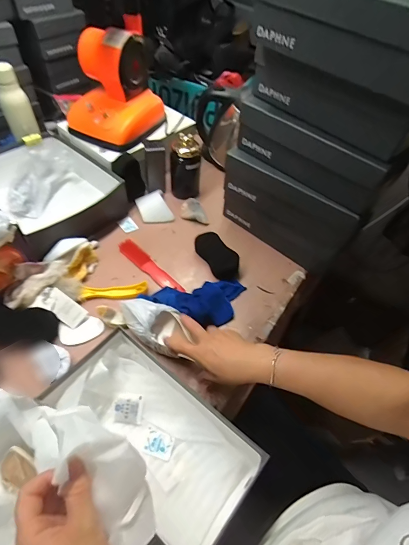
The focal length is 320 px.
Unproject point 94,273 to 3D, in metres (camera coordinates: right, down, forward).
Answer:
(-0.239, 0.003, 0.703)

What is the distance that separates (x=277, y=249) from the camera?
771mm

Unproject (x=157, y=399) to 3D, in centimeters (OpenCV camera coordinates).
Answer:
(-7.6, 20.6, 52.8)

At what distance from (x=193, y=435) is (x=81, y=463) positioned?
236mm

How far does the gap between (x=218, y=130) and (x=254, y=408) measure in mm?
691

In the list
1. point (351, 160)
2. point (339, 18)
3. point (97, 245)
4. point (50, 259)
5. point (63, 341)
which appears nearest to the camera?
point (339, 18)

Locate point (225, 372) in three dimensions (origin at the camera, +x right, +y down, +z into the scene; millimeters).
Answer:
(30, 142, 462)

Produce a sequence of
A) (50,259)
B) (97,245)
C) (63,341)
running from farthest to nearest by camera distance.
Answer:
(97,245), (50,259), (63,341)

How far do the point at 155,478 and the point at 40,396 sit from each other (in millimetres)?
205

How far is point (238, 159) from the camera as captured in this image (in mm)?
674

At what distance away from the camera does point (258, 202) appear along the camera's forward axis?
2.341 ft

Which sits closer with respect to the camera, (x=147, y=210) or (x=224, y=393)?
(x=224, y=393)

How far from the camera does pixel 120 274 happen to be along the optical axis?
709mm

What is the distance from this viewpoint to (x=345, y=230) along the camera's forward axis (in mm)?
620

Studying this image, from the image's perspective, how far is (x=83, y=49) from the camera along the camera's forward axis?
729 mm

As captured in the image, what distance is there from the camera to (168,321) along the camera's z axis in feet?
1.956

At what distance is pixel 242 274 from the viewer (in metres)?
0.717

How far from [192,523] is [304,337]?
82.4cm

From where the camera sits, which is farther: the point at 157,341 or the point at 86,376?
the point at 157,341

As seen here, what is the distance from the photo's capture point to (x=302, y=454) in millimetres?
579

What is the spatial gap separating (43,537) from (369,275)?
0.985 meters

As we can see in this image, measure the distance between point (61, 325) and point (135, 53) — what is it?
624 mm

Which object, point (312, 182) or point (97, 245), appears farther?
point (97, 245)
